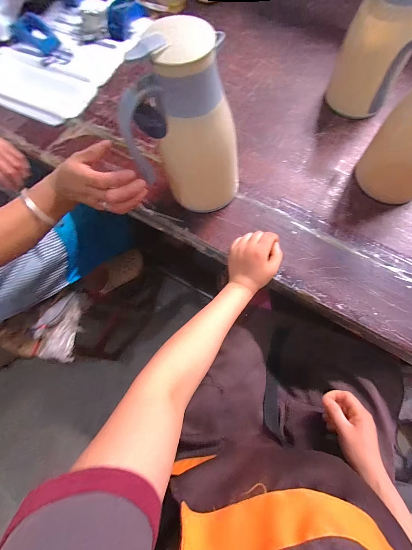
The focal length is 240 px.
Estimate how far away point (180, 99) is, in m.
0.336
